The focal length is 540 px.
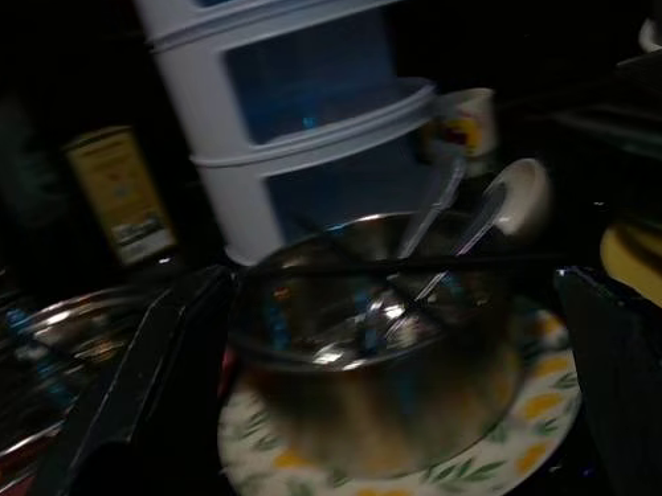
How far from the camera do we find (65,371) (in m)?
0.38

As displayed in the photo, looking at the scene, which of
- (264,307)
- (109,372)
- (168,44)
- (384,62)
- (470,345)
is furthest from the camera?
(384,62)

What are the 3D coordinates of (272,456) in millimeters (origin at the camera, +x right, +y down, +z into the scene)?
(-29, 104, 276)

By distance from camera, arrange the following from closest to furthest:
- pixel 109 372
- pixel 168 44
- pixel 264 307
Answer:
pixel 109 372, pixel 264 307, pixel 168 44

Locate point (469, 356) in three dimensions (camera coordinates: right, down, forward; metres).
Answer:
(0.061, 0.047, 0.237)

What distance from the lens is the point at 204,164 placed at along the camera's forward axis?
463 millimetres

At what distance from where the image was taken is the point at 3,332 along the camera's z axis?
0.40 meters

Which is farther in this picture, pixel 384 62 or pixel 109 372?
pixel 384 62

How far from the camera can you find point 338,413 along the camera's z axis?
239 mm

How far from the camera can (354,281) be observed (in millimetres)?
314

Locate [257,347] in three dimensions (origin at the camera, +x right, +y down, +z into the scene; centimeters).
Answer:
(-3.4, 4.5, 25.4)

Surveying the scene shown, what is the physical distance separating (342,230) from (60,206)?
1.128 ft

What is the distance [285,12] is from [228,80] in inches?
2.66

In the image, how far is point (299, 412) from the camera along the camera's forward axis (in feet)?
0.82

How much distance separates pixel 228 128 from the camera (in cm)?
43.0

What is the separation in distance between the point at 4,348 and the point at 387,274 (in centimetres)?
28.5

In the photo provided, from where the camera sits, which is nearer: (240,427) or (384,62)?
(240,427)

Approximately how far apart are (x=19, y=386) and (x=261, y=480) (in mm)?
194

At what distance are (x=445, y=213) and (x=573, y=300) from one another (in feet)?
0.74

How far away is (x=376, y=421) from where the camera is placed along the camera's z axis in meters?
0.24

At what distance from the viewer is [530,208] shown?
0.36 meters

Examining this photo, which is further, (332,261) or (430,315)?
(332,261)

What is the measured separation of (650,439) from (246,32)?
0.38 metres
